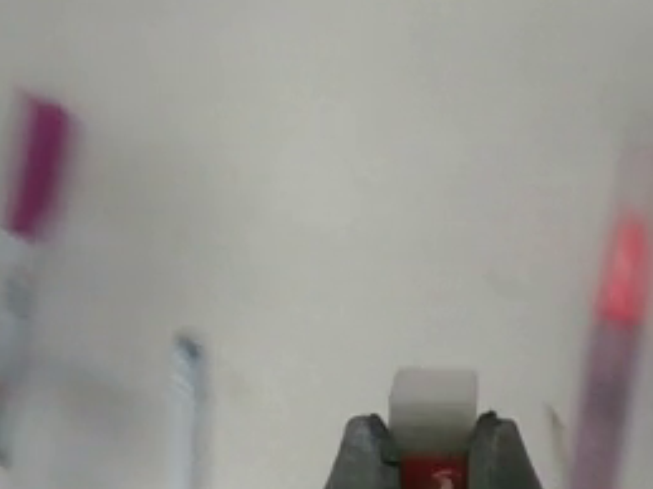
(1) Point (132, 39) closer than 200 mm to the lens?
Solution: no
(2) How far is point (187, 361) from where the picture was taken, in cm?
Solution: about 31.2 cm
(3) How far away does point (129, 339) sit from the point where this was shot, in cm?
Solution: about 32.2 cm
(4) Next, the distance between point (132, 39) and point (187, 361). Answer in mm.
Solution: about 93 mm
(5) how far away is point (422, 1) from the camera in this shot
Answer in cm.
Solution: about 27.7 cm
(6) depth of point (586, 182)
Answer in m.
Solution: about 0.255 m
